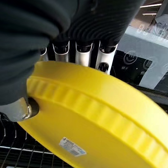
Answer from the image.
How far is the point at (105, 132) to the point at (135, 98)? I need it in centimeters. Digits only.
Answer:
2.9
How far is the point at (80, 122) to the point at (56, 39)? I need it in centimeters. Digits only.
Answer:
6.0
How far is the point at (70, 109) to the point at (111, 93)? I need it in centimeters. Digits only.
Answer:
2.8
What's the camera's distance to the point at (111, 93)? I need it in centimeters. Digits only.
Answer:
7.4
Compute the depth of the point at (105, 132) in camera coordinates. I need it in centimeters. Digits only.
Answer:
7.0
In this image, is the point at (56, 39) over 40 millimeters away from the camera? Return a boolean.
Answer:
True
